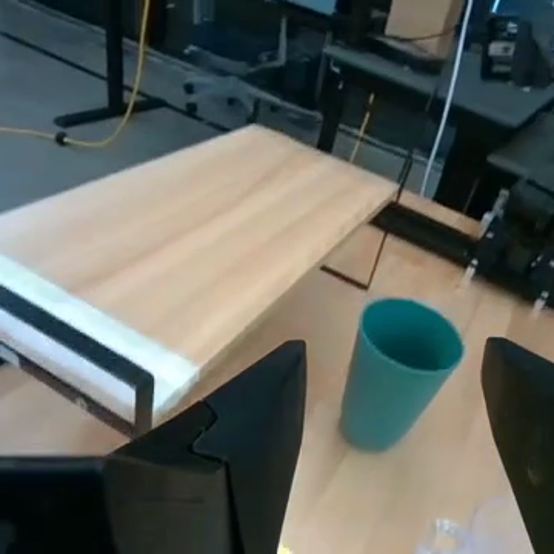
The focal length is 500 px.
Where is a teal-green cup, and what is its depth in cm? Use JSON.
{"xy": [408, 351], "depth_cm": 44.5}
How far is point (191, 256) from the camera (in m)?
0.360
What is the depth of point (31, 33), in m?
3.450
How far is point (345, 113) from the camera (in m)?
1.270
